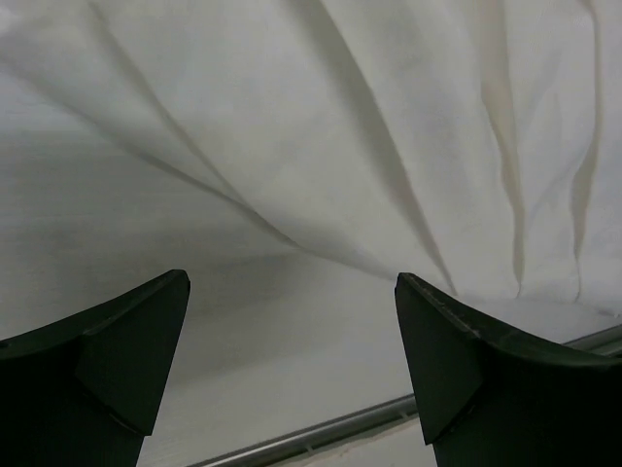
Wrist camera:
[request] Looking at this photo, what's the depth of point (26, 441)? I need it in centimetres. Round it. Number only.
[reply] 7
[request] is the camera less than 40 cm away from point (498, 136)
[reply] yes
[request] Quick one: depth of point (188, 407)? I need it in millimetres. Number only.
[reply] 221
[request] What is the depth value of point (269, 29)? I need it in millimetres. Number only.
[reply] 155
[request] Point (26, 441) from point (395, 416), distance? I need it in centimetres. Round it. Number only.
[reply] 30
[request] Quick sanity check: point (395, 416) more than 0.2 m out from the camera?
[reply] yes
